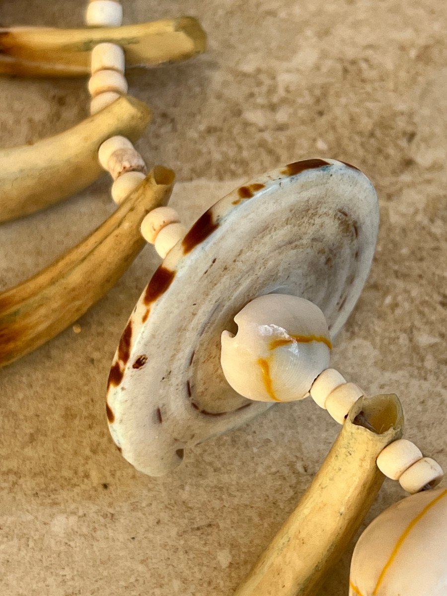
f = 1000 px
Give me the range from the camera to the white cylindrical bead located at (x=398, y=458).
4.9in.
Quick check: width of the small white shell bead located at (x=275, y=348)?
0.6in.
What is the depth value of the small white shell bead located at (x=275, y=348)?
5.1in.
